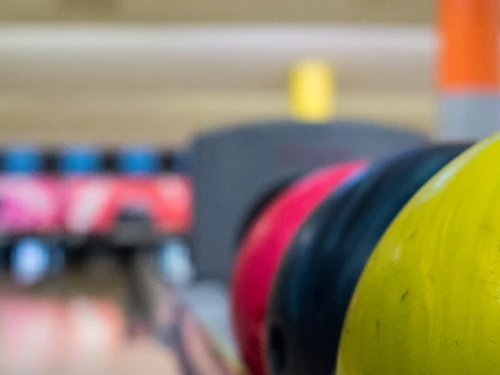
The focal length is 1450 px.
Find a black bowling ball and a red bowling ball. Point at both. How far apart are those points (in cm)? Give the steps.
Black bowling ball: at (330, 291), depth: about 98.7 cm
Red bowling ball: at (270, 259), depth: about 112.5 cm
Difference across the image: about 4.7 cm
Depth difference = 112.5 - 98.7 = 13.8 cm
Straight-line distance = sqrt(difference across the image^2 + depth difference^2) = sqrt(4.7^2 + 13.8^2) = 14.6 cm
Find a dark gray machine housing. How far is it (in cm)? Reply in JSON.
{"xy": [264, 172], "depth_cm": 184.4}
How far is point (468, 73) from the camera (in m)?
2.492
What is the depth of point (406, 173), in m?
0.989
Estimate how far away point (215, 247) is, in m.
1.881
